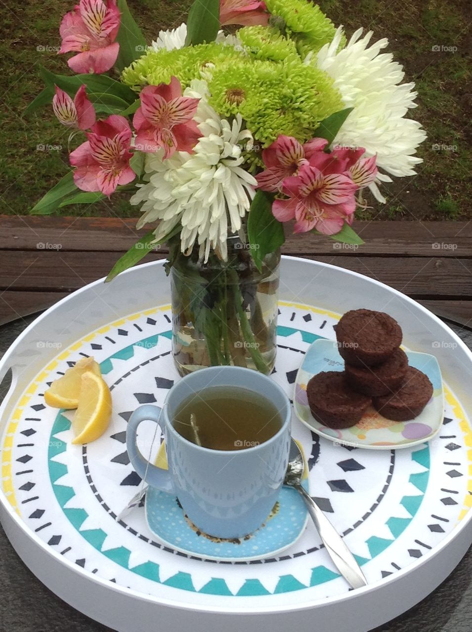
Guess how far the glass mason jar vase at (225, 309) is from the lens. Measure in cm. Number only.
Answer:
83.0
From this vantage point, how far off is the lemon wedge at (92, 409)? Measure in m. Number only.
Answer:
0.843
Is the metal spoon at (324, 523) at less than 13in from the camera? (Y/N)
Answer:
N.
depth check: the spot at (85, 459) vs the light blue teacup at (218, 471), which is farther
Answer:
spot at (85, 459)
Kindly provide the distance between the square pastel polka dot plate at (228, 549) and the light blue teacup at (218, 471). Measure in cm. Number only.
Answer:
7.3
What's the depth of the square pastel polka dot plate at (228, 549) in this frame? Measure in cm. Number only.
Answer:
74.6
